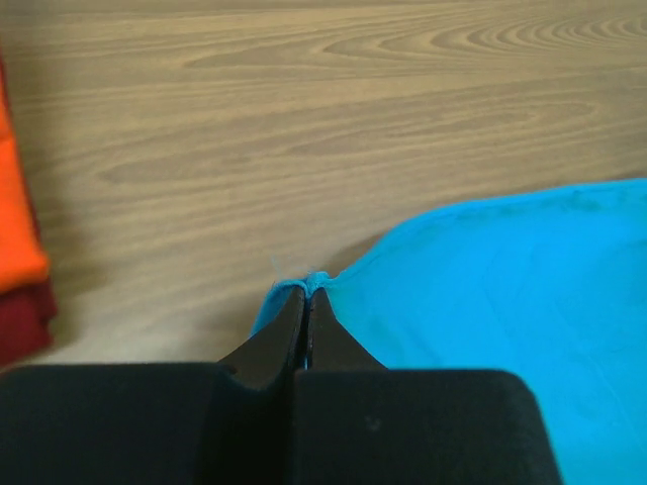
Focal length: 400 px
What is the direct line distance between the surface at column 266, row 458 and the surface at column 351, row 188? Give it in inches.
Around 8.7 inches, point to point.
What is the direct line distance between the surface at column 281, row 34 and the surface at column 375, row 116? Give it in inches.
Around 3.5 inches, point to point.
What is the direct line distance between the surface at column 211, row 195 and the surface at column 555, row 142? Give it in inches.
Around 10.8 inches, point to point.
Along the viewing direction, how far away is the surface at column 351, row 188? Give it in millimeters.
About 267 millimeters.
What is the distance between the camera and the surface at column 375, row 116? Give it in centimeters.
28.5 centimeters, roughly.
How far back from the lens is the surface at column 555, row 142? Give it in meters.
Its depth is about 0.321 meters.
